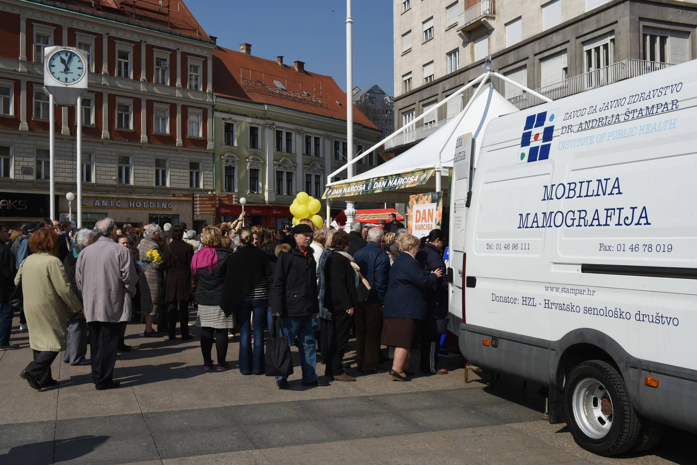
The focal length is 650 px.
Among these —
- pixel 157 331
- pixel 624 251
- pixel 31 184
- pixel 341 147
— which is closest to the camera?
pixel 624 251

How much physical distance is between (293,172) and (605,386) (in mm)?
44384

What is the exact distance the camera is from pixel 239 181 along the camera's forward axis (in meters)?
44.4

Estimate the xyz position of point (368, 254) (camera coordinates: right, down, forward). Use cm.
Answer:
(26, 28, 843)

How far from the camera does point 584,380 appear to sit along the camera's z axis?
204 inches

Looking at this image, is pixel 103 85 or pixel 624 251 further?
pixel 103 85

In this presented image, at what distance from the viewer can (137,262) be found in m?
11.2

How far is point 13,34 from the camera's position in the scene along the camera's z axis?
3316 cm

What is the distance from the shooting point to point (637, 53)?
2303 cm

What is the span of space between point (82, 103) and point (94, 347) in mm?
32095

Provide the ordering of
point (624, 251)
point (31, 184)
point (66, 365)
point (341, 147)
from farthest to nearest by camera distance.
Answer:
point (341, 147) → point (31, 184) → point (66, 365) → point (624, 251)

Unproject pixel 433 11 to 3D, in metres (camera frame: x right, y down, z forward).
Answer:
(4.76, -12.30, 35.97)

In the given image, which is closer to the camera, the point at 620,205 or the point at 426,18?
the point at 620,205

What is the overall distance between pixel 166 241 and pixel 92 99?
2829 centimetres

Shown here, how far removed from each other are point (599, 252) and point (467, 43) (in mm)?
30121

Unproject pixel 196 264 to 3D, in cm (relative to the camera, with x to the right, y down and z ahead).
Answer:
(-197, 41, 842)

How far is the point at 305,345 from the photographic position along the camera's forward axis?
7.51m

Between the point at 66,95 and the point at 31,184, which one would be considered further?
the point at 31,184

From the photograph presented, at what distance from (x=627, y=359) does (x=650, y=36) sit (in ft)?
73.5

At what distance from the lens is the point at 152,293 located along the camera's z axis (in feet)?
35.6

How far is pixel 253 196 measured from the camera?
45.4m

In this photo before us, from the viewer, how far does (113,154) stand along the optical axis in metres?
37.3

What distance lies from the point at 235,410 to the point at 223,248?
280 centimetres
